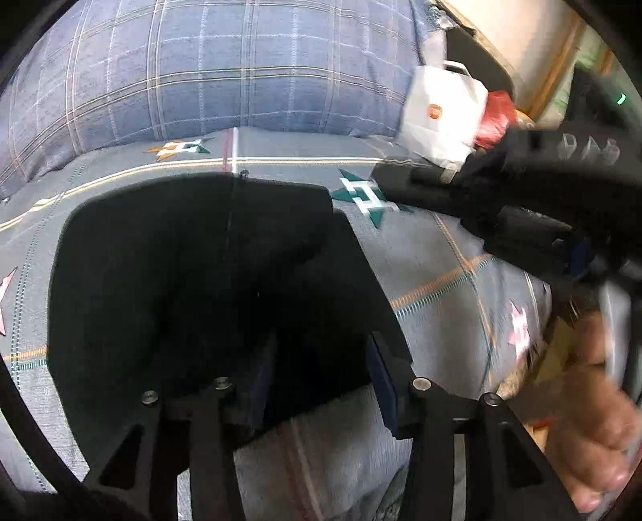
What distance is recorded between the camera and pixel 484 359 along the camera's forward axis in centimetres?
21.1

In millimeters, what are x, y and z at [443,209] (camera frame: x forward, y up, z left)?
(99, 29, -56)

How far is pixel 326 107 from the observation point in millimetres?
378

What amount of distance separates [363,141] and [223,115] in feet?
0.91

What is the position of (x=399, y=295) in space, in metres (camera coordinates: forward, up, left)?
(0.215, -0.019, -0.072)

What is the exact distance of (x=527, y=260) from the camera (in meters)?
0.10

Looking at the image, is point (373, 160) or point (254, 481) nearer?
point (254, 481)

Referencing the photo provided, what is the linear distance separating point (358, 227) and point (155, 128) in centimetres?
34.9

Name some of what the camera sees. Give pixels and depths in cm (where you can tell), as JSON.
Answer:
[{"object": "big blue plaid pillow", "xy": [225, 68]}, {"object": "black pants", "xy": [193, 273]}, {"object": "grey patterned bedsheet", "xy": [454, 257], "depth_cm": 26.9}, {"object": "white paper bag", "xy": [441, 112], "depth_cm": 35.3}]

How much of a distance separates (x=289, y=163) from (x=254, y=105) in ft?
0.50

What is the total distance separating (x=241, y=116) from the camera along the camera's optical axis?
33.3 cm

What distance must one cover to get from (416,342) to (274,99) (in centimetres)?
40.8

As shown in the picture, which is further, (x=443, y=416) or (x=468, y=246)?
(x=468, y=246)

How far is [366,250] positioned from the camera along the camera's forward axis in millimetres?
234

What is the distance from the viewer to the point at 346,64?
32.9 cm

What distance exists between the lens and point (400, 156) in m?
0.42

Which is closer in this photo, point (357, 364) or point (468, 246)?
point (357, 364)

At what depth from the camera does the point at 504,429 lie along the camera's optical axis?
4.9cm
